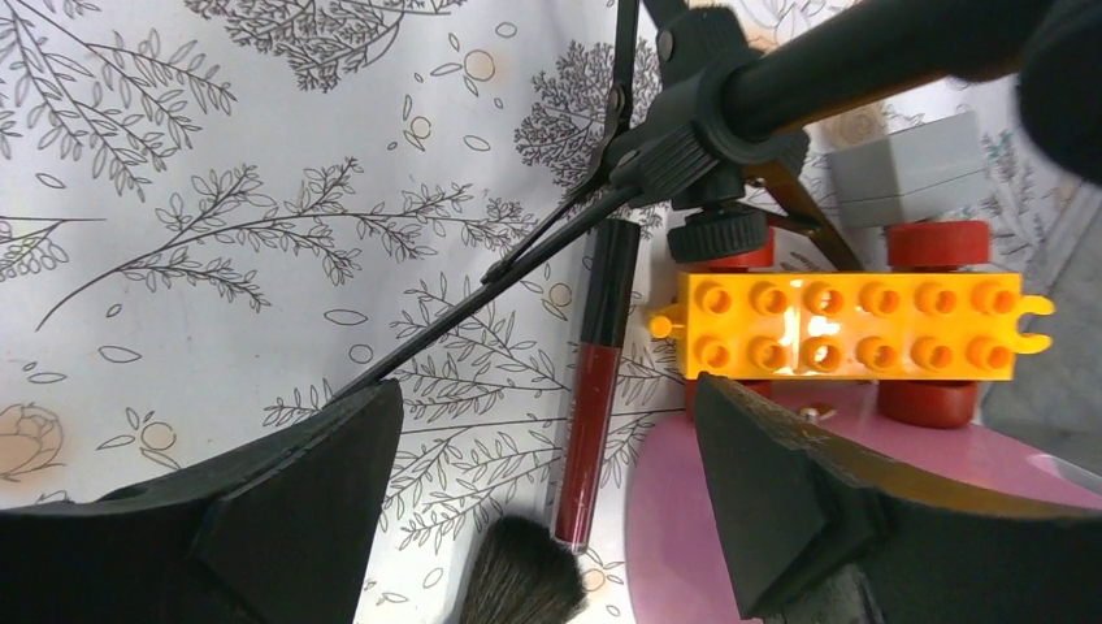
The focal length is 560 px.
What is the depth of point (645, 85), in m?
0.178
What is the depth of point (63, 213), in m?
0.136
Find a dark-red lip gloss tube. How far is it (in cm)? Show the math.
Position in the image: (617, 233)
Endpoints: (569, 549), (620, 220)
Span in the image = sqrt((620 - 569)^2 + (549 - 220)^2) = 333 px
Real span ≈ 10.2 cm
Depth = focal length * real span / span in the image = 560 * 10.2 / 333 = 17.2 cm
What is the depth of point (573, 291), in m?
0.177
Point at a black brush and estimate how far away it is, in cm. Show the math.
Position in the image: (525, 590)
Endpoints: (472, 570), (578, 570)
Span in the image = 578 - 472 = 106 px
Real span ≈ 3.2 cm
Depth = focal length * real span / span in the image = 560 * 3.2 / 106 = 16.9 cm
